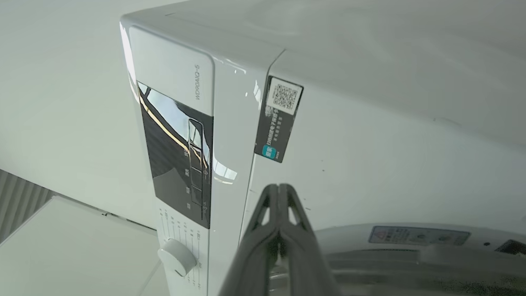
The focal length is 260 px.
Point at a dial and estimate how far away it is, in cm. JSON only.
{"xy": [176, 256], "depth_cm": 36.1}
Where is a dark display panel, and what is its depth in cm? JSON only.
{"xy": [175, 149], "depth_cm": 26.3}
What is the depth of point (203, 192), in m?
0.28
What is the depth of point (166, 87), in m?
0.22
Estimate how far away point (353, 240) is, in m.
0.25
